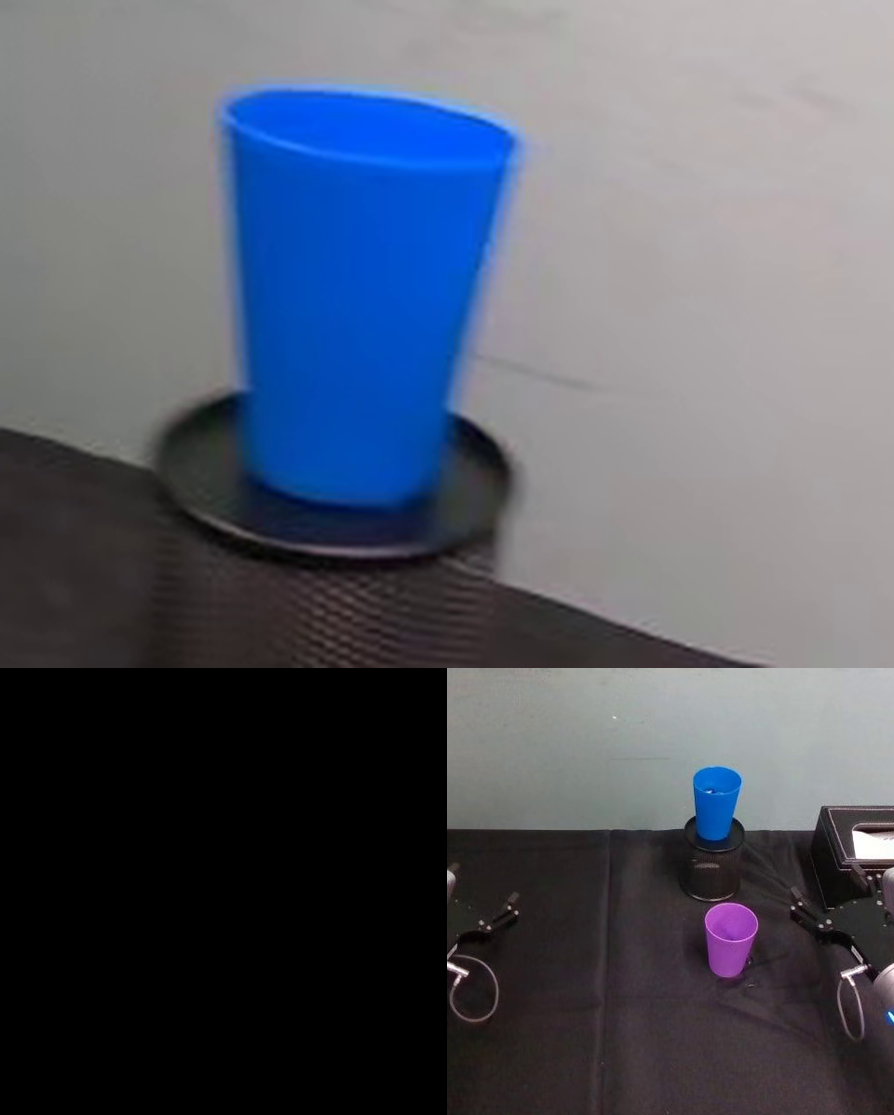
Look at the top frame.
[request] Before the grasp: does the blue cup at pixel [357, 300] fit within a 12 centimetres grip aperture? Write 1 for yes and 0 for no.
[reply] 1
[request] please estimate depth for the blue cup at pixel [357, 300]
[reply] About 0.282 metres
